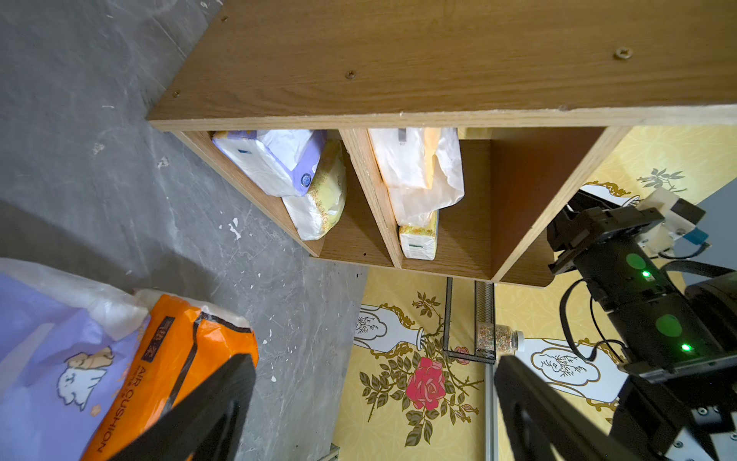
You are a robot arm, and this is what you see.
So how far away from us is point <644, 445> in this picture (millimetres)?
245

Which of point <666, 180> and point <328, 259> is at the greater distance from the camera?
point <666, 180>

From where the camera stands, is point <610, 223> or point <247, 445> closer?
point <610, 223>

